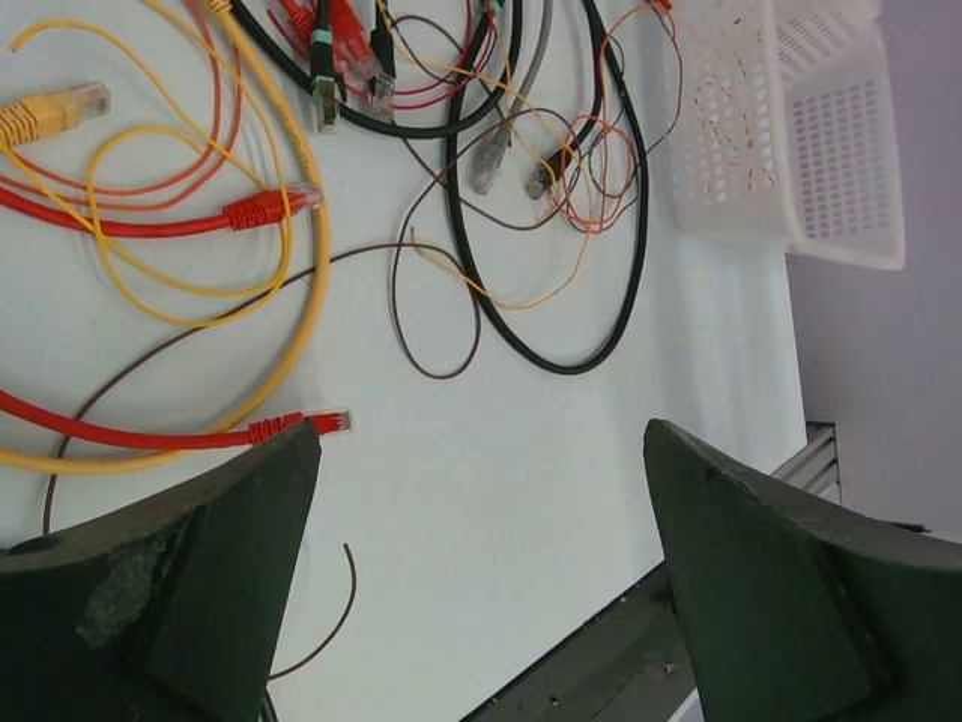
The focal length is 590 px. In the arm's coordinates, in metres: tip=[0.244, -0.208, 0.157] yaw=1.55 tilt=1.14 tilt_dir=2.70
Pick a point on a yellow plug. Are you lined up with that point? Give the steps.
Yellow plug: at (41, 116)
Spot straight below the gripper: (257, 429)
Offset right in the picture ~ -0.085 m
Offset up in the picture ~ 0.108 m
Picture right, in the arm's axes = (cos(yaw), sin(yaw)) = (cos(1.55), sin(1.55)) = (0.021, 1.000)
Picture up, in the arm's axes = (-sin(yaw), cos(yaw)) = (-1.000, 0.021)
Move = offset right * picture right + offset up * picture up = -0.085 * (0.021, 1.000) + 0.108 * (-1.000, 0.021) = (-0.110, -0.083) m
Goal = tip + move = (0.244, -0.208) + (-0.110, -0.083) = (0.134, -0.291) m
Length of the move = sqrt((-0.110)**2 + (-0.083)**2) = 0.138 m
Lined up (within 0.02 m)? 0.138 >= 0.02, so no
